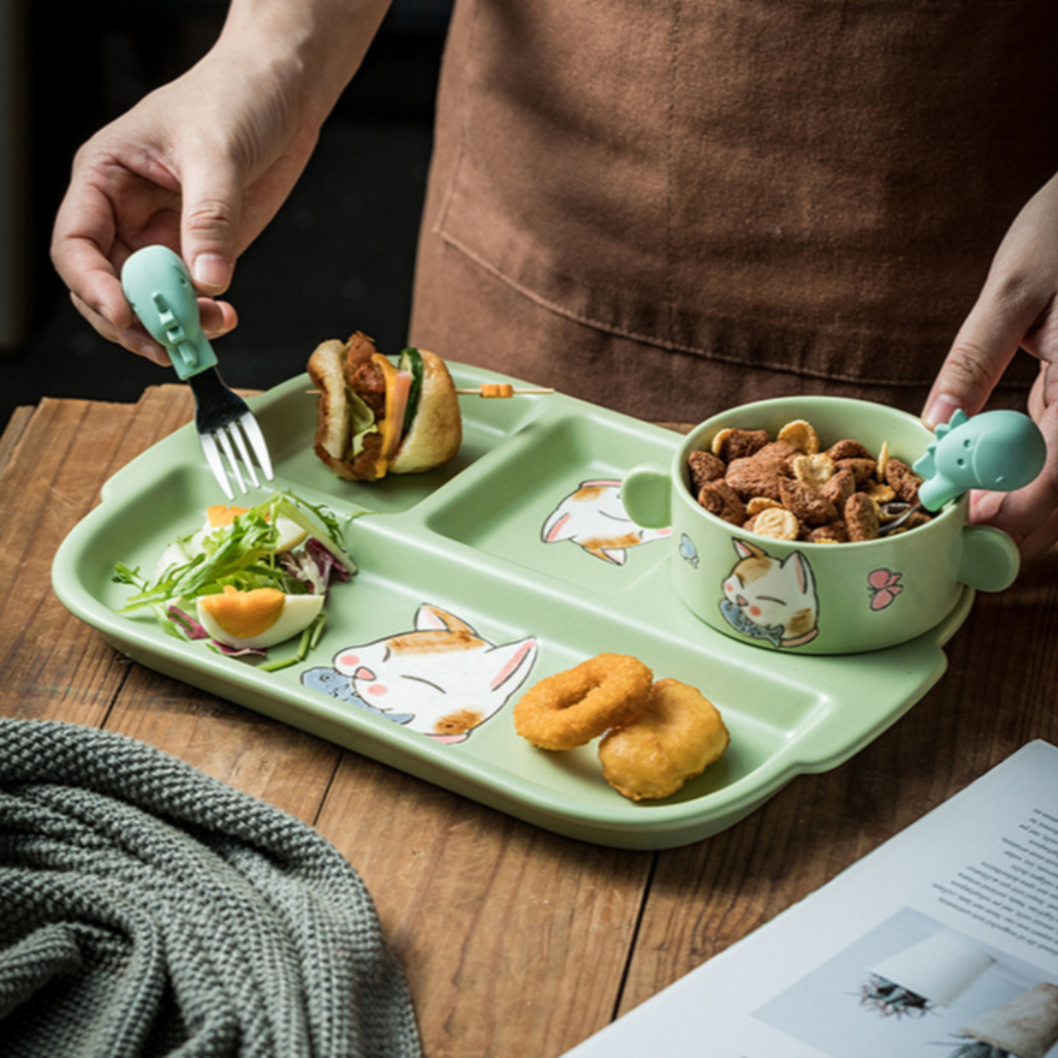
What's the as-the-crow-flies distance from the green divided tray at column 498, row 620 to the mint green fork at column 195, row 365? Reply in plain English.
A straight line from the green divided tray at column 498, row 620 to the mint green fork at column 195, row 365 would be 15.0 centimeters long.
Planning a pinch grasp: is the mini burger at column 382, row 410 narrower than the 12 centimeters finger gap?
yes
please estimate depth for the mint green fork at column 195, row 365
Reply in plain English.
Measured from the camera, the mint green fork at column 195, row 365 is 72.6 centimeters away.
